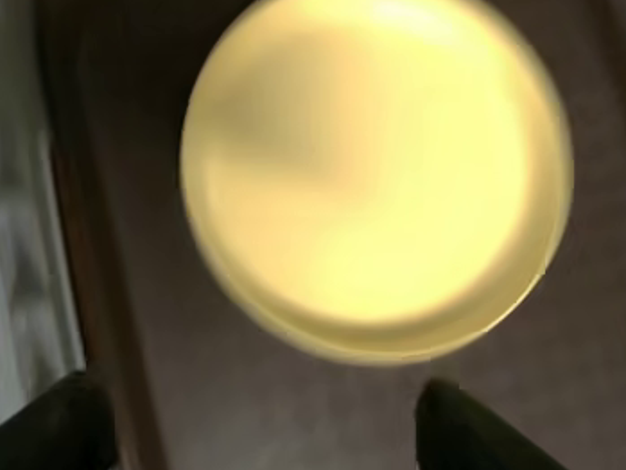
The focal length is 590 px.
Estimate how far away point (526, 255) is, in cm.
28.4
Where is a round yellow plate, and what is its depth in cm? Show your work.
Location: (379, 162)
Endpoints: (182, 164), (571, 164)
Apparent size = 571 - 182 = 389 px
Actual size ≈ 19.7 cm
Distance from the camera = focal length · actual size / apparent size = 590 · 19.7 / 389 = 29.9 cm
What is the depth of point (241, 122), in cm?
29.3
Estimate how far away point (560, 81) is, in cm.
31.4
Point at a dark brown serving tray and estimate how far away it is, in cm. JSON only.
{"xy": [268, 431], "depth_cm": 27.1}
